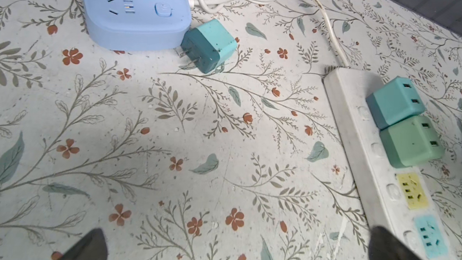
1. If the blue square socket cube at (x=395, y=102) started tipping sideways toward the teal plug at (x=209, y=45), which side of the blue square socket cube at (x=395, y=102), left or right as the camera sees it, would need a brace?
Left.
2. In the camera's image, would moving the blue square socket cube at (x=395, y=102) straight to the left head it toward the teal plug?
Yes.
